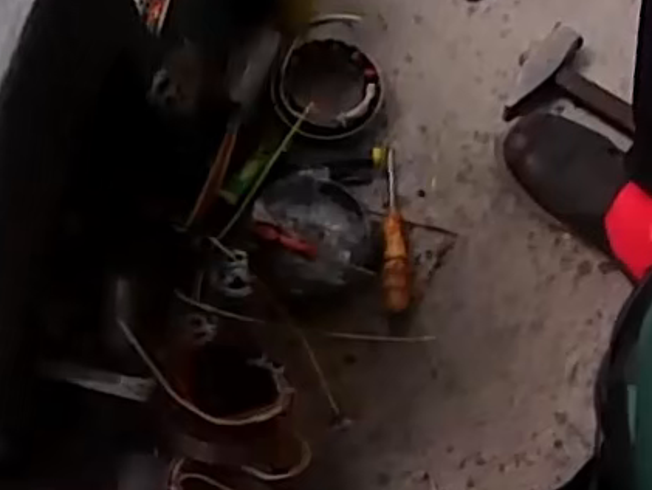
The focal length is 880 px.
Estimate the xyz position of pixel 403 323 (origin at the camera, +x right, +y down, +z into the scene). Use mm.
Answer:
(79, 79, 876)

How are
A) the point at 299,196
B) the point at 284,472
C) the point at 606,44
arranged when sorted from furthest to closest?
the point at 606,44 → the point at 299,196 → the point at 284,472

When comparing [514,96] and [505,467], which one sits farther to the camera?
[514,96]

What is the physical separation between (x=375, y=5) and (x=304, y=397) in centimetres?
45.7

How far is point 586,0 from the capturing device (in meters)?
1.016

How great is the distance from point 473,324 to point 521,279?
0.233ft

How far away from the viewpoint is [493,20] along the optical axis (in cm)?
100.1

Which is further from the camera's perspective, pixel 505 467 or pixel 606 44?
pixel 606 44

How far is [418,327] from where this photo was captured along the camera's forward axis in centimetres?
87.4

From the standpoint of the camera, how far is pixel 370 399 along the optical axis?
848 mm

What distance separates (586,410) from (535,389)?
0.170ft

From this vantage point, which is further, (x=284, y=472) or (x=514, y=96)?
(x=514, y=96)

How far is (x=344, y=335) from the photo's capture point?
870 mm

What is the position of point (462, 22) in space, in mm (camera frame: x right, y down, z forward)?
(158, -254, 1002)

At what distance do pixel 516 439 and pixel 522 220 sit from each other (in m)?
0.230

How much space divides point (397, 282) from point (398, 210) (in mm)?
94

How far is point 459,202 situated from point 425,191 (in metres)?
0.038

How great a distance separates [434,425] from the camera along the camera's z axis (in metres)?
0.839

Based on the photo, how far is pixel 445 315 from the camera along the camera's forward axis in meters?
0.878

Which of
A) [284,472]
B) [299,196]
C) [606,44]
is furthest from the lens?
[606,44]

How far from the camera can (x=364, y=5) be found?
100.4cm

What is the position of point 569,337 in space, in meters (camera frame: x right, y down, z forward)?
(0.243, 0.092, 0.862)

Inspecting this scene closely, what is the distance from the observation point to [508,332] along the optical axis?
0.871 m
